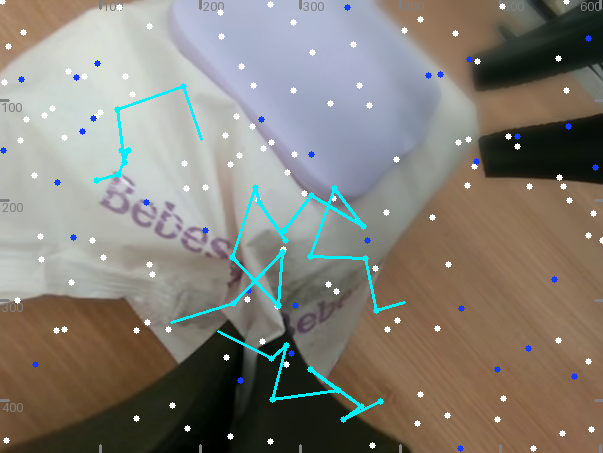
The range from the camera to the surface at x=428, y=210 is two hundred sixty-six millimetres.
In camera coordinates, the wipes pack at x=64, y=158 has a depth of one hundred seven millimetres.
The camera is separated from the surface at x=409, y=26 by four hundred two millimetres.
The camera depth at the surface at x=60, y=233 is one hundred fourteen millimetres.
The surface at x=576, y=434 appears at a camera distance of two hundred thirty millimetres.
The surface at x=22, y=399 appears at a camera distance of one hundred twenty millimetres.
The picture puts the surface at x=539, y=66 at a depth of one hundred sixteen millimetres.
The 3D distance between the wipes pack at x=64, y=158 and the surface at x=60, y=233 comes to twenty-one millimetres.
